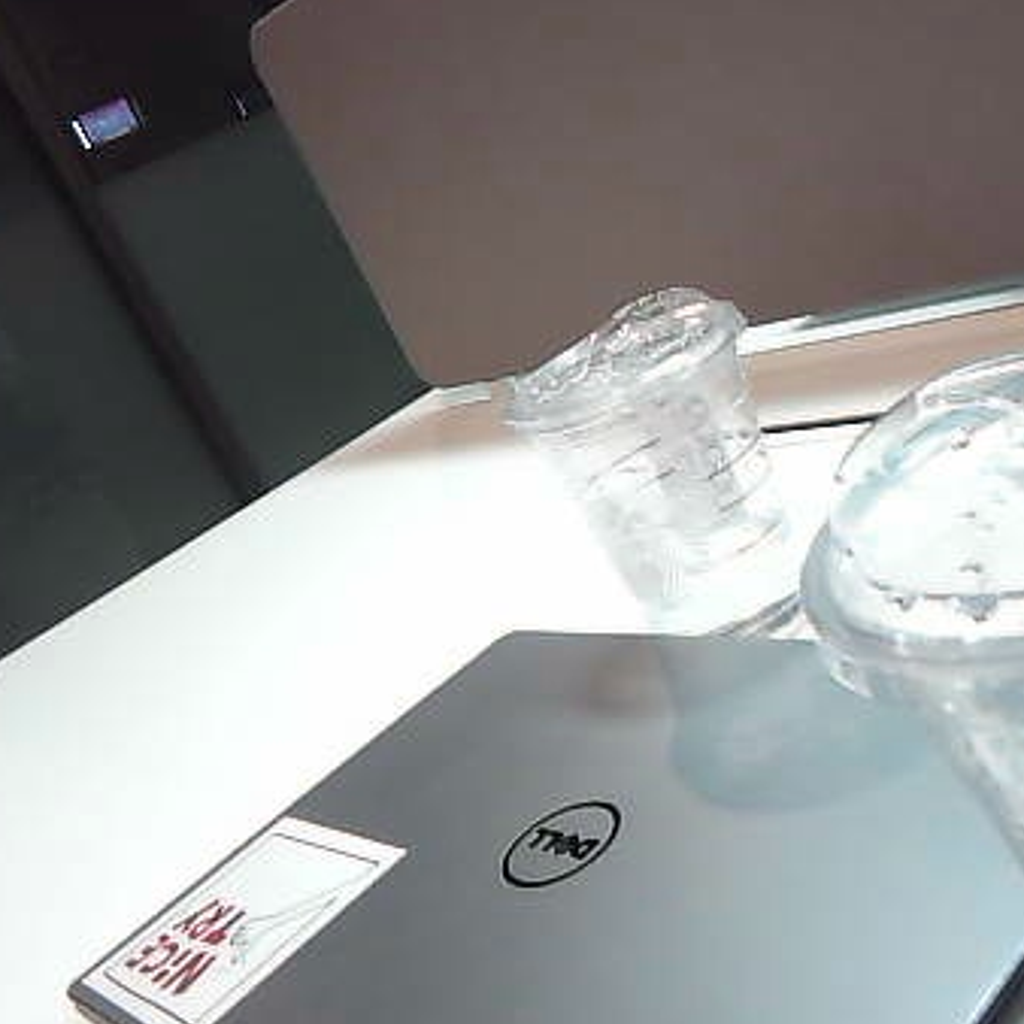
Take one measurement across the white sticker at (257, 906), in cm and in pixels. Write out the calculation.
Actual span ≈ 9.0 cm
Edges: (133, 1015), (341, 834)
Span in pixels = √((341 − 133)² + (1015 − 834)²) = 276 px
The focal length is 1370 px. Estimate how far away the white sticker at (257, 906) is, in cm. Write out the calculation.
Depth = focal length × actual span / span in pixels = 1370 × 9.0 / 276 = 44.7 cm
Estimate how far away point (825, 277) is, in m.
0.840
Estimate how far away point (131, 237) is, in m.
3.335
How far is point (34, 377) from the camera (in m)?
3.238
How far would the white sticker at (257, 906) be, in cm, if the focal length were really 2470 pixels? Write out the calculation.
Depth = focal length × actual span / span in pixels = 2470 × 9.0 / 276 = 80.5 cm
